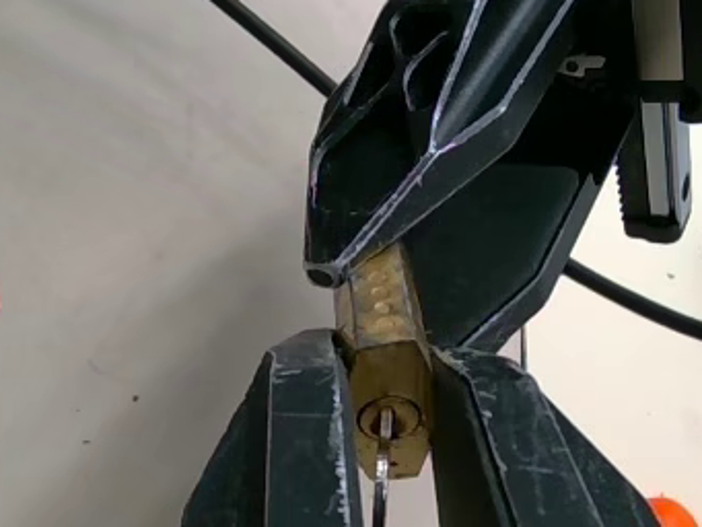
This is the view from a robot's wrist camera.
What distance is pixel (x=396, y=320) from the camera at?
=> Its depth is about 95 mm.
Tell me the depth offset from pixel (x=602, y=505) to pixel (x=363, y=353).
=> Pixel (x=363, y=353) sits 26 mm further back.
What distance is pixel (x=523, y=66) from the camera at?
=> About 111 mm from the camera.
Could you estimate how far pixel (x=534, y=503) is from the camera?
=> 66 mm.
